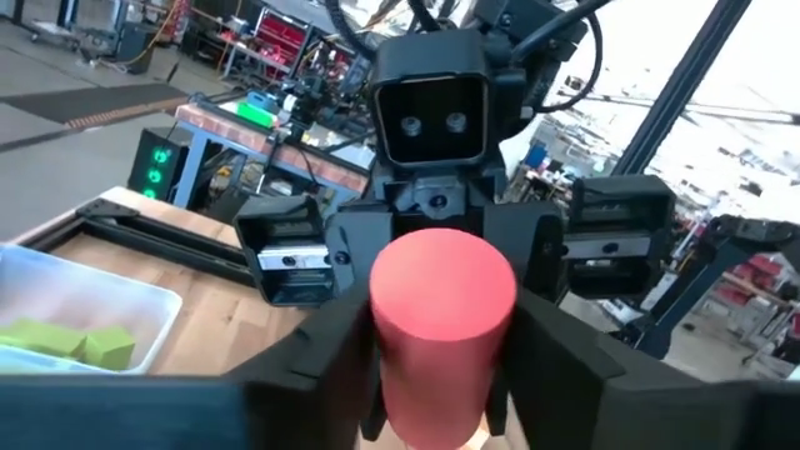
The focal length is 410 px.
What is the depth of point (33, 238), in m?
0.482
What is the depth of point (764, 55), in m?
3.032
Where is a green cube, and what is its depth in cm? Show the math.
Location: (109, 345)
Edge pixels: (85, 342), (131, 351)
Size in pixels = sqrt((131 - 85)^2 + (351 - 342)^2) = 47 px
True size: about 4.2 cm
Distance = focal length * true size / size in pixels = 410 * 4.2 / 47 = 36.6 cm
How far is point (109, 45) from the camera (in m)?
4.920
